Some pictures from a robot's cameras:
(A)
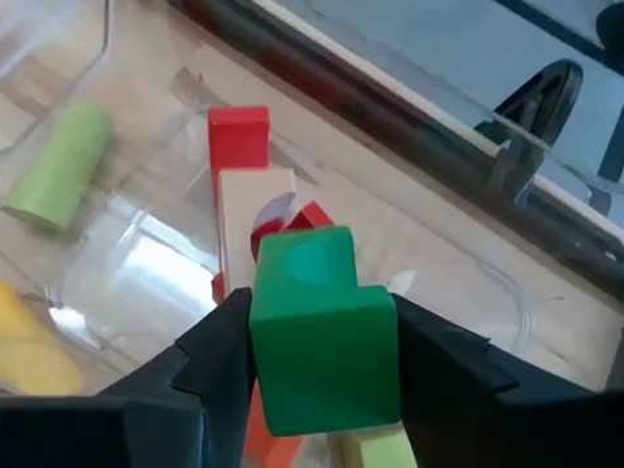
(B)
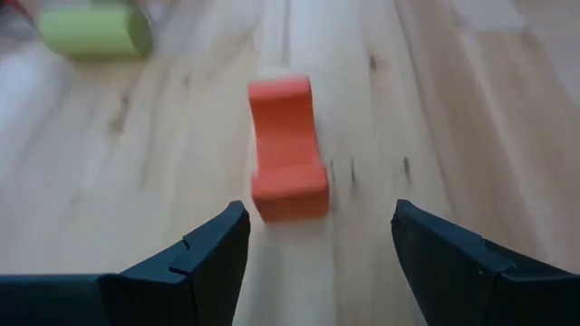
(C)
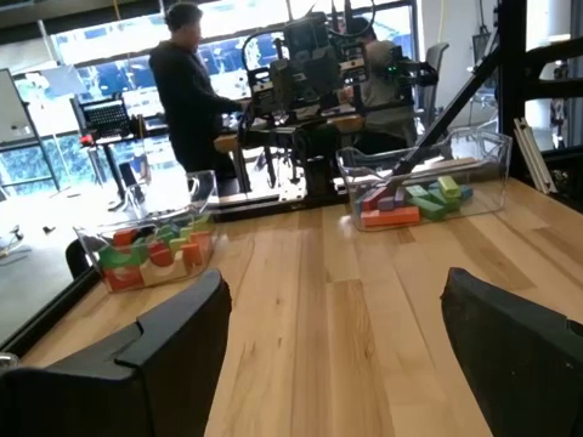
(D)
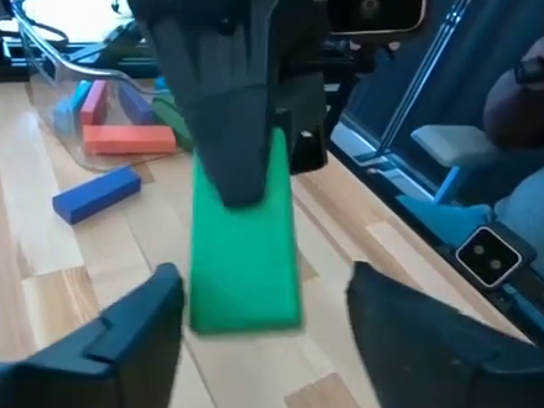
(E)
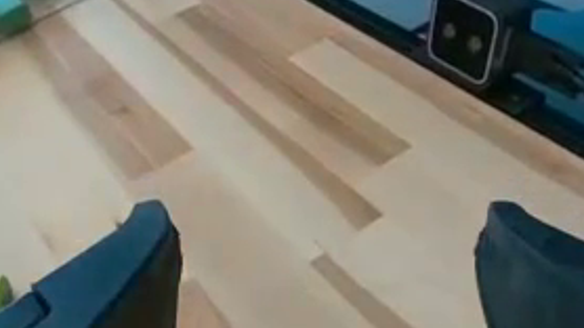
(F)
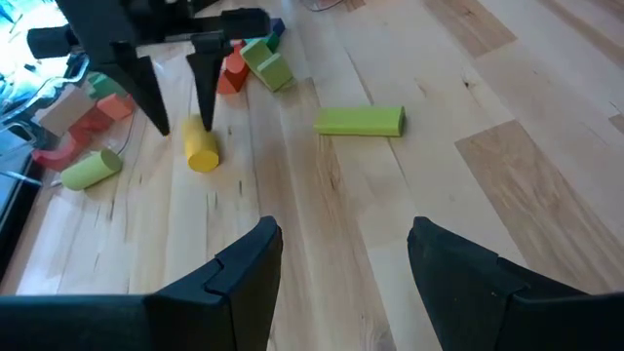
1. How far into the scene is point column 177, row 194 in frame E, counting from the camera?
33.6 centimetres
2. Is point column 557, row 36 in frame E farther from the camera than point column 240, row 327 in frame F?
yes
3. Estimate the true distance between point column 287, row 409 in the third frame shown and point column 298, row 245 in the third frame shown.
31.8 centimetres
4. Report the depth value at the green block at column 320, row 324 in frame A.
9.0 centimetres
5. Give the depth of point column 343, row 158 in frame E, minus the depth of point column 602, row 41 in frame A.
-118.7 centimetres
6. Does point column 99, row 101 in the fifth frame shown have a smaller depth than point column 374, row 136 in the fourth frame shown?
yes
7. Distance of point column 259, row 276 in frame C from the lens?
54.3 centimetres
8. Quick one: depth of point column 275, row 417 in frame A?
9.3 centimetres
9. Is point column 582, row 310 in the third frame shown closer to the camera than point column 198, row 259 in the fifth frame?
no
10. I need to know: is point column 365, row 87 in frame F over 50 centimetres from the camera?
no
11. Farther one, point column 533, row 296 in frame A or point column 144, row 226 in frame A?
point column 533, row 296 in frame A
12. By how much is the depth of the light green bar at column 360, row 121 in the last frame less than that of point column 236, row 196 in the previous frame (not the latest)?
6.9 centimetres
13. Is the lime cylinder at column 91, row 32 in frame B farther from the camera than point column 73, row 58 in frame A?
no
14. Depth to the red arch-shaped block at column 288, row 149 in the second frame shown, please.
13.5 centimetres
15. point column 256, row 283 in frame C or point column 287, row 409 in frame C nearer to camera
point column 287, row 409 in frame C
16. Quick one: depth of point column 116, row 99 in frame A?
22.5 centimetres
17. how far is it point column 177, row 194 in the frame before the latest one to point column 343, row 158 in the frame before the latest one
8.5 centimetres
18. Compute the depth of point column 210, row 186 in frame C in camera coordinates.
72.9 centimetres
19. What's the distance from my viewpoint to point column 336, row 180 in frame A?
23.9 centimetres
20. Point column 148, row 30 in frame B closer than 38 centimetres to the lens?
yes
